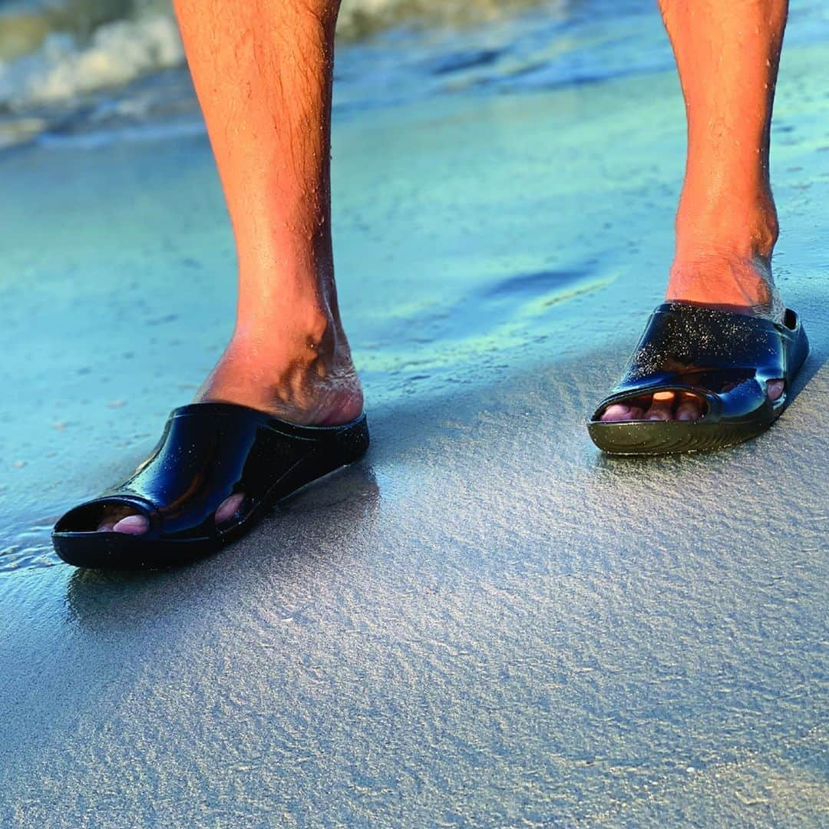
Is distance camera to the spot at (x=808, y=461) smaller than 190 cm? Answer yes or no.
Yes

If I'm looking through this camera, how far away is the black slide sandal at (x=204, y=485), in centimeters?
Maybe 134.8 cm.

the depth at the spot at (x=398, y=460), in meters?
1.443 m or so.

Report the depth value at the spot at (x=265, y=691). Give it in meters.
The camera is 1.143 m from the spot at (x=265, y=691).

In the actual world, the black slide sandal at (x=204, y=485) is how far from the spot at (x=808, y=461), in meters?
Close to 0.437 m.

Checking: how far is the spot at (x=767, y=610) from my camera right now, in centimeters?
It's about 111.6 cm away.

